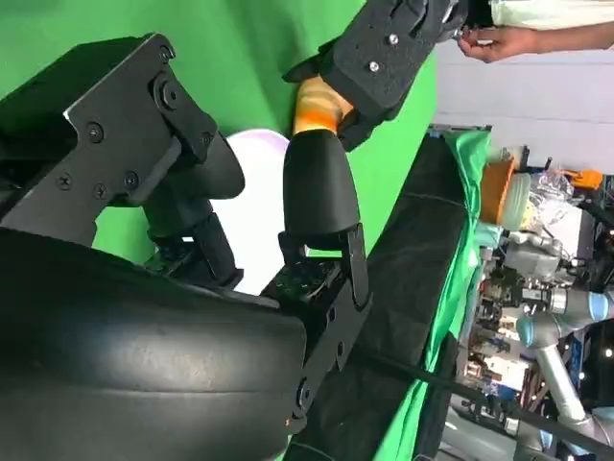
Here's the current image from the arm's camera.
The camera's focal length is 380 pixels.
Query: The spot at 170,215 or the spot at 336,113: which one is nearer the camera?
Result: the spot at 170,215
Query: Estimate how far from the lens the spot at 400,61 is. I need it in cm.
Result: 25.8 centimeters
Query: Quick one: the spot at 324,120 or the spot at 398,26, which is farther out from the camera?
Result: the spot at 324,120
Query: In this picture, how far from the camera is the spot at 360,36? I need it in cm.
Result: 25.0 centimeters
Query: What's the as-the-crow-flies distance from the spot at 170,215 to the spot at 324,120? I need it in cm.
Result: 24.4 centimeters
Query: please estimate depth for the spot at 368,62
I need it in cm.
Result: 25.3 centimeters
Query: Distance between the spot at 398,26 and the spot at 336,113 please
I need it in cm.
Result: 10.0 centimeters
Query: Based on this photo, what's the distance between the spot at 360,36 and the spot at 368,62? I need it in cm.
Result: 1.8 centimeters
